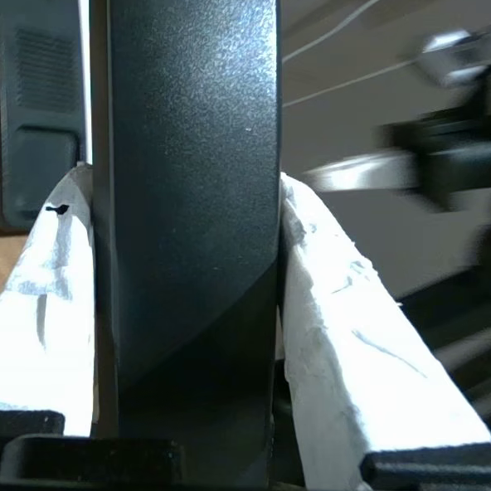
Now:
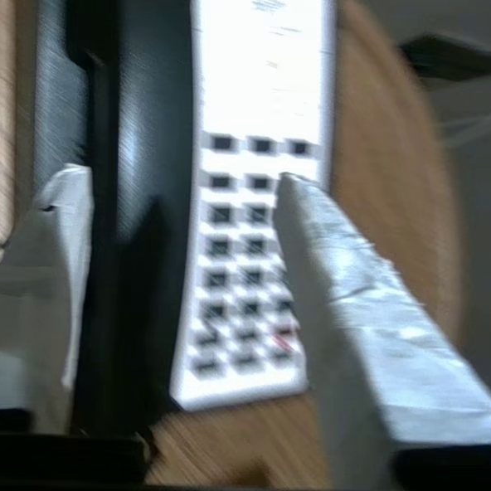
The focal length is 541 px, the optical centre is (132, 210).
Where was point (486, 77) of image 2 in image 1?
hidden
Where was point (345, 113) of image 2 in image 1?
hidden
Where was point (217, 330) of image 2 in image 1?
hidden
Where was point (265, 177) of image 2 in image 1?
hidden
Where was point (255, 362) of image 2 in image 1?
hidden
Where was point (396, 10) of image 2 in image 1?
hidden
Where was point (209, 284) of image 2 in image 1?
hidden
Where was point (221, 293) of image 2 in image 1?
hidden
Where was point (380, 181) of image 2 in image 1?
hidden
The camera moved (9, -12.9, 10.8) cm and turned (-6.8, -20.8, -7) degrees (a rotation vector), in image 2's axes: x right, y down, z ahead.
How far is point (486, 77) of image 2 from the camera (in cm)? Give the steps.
Same point in image 1: hidden, so can't triangulate
Depth by eye: about 73.5 cm
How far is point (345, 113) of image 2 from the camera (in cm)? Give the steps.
Same point in image 1: hidden, so can't triangulate
Depth by eye: about 33.2 cm
